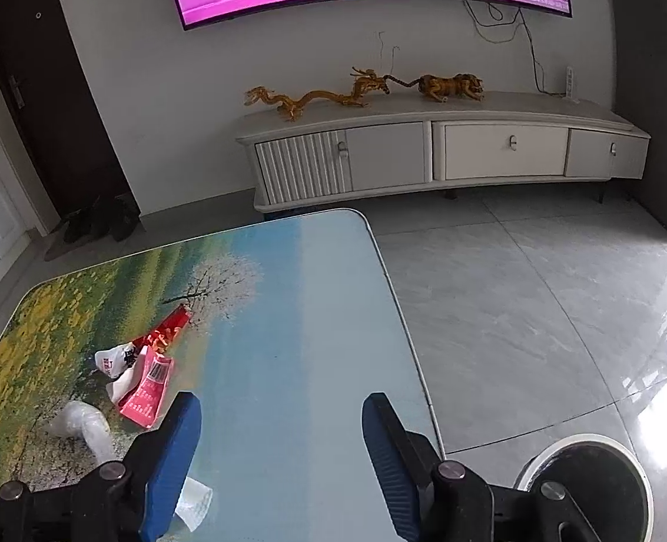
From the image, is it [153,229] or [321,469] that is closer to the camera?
[321,469]

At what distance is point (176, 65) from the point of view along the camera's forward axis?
3.623 ft

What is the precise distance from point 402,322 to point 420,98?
113.4 centimetres

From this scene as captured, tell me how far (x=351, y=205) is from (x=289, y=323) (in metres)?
1.120

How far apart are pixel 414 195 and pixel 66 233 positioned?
182.2 centimetres

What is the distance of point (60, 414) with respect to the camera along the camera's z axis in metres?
0.236

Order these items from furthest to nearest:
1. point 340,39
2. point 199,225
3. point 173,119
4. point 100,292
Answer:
point 199,225 > point 173,119 > point 340,39 > point 100,292

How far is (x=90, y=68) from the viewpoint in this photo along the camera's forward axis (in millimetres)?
1046

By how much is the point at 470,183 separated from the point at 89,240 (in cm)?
182.1

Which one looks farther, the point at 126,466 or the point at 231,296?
the point at 231,296

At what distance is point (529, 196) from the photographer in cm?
137.5

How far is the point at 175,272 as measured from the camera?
431 mm

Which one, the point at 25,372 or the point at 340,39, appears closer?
the point at 25,372

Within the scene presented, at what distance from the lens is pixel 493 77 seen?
1.261 m

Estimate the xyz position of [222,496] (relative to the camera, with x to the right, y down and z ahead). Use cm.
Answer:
(-7.5, 15.9, 21.2)

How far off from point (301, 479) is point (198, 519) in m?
0.080

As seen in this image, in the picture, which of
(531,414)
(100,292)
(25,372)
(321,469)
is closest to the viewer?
(321,469)

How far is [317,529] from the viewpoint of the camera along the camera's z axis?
191mm

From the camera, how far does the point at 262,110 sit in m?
1.263

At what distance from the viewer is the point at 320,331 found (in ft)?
1.075

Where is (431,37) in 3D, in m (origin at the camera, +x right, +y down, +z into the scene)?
(0.406, -0.897, 1.147)

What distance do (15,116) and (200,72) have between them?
1.578 metres

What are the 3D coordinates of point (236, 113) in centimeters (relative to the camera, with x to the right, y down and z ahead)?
(-34.9, -60.8, 125.9)
